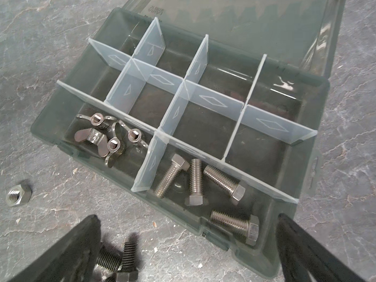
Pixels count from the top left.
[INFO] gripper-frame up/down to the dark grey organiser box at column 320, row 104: 1.9 centimetres up
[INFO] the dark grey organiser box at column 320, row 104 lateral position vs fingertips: 14.7 centimetres right
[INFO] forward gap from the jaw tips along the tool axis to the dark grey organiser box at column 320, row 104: 12.0 centimetres
